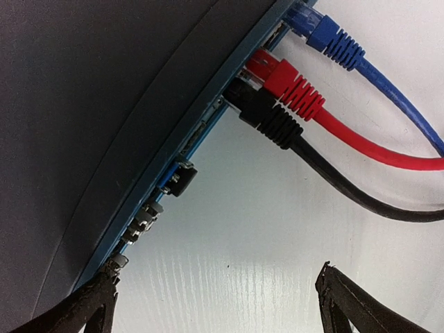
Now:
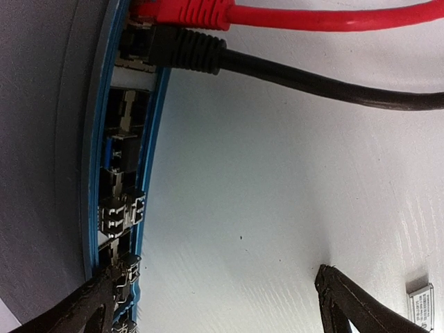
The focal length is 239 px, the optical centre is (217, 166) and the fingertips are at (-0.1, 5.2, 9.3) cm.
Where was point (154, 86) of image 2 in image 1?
[208, 118]
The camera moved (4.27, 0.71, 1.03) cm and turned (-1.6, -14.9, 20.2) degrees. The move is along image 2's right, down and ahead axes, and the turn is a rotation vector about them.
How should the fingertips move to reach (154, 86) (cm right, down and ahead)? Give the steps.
Match in image 1: (208, 118)
Lens distortion: small
Corrected for the turn = (208, 118) rotated by (1.6, 14.9, -20.2) degrees = (252, 106)
Shift in x = 252 - 154 = 98 px
Pixels from centre = 252 - 217 = 35 px
Depth = (focal length * move right - pixels from centre * move ahead) / shift = (239 * 4.27 - 35 * 1.03) / 98 = (1020.53 - 36.05) / 98 = 984.48 / 98 = 10.0 cm
Right of the camera ~ -2.8 cm
Down from the camera ~ -3.6 cm
Offset = (right, down, depth) - fingertips = (-2.8, -3.6, 10.0) - (-0.1, 5.2, 9.3) = (-2.7, -8.8, 0.7) cm
If I closed now, would that point be between the fingertips? no
